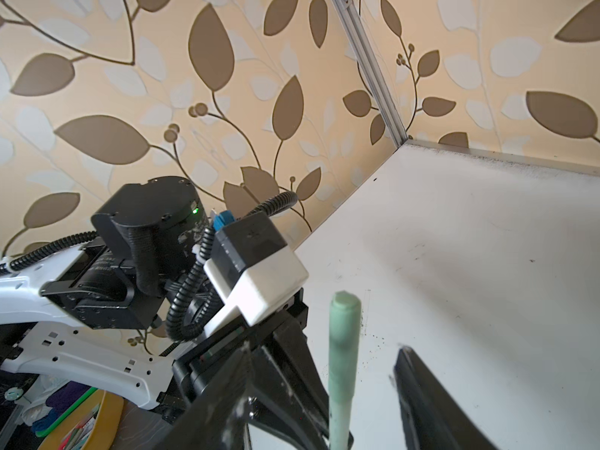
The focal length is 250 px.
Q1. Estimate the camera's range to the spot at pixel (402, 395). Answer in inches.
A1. 2.9 inches

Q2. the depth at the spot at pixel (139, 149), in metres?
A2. 0.604 metres

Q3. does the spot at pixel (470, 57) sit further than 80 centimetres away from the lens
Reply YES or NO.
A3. NO

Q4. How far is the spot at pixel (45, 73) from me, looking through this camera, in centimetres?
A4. 51.6 centimetres

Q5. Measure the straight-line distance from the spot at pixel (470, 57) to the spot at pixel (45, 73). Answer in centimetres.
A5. 80.4 centimetres

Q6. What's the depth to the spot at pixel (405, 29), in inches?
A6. 20.7 inches

